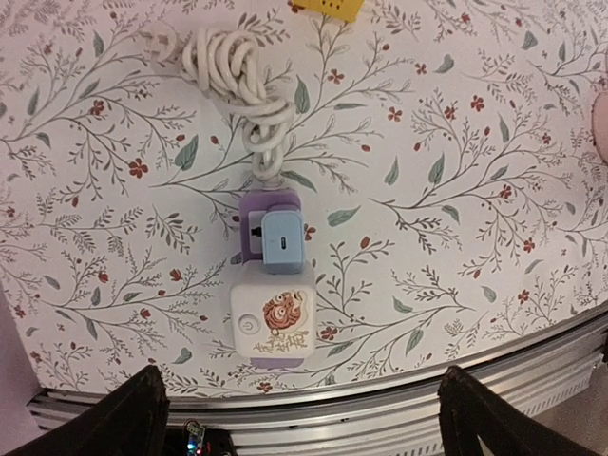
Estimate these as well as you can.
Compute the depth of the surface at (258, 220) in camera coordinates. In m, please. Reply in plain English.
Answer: The distance from the camera to the surface at (258, 220) comes out to 0.250 m.
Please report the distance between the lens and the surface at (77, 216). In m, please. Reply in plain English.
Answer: The surface at (77, 216) lies at roughly 0.270 m from the camera.
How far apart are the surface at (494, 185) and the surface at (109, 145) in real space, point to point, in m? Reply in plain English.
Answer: Taking depth into account, the surface at (494, 185) and the surface at (109, 145) are 0.379 m apart.
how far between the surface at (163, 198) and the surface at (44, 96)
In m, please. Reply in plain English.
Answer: Between the surface at (163, 198) and the surface at (44, 96), the distance is 0.182 m.
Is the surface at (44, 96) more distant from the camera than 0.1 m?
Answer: yes
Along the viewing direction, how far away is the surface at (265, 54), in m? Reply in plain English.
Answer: From the lens, the surface at (265, 54) is about 0.257 m away.
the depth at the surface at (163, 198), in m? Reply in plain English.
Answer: The surface at (163, 198) is at a depth of 0.273 m.
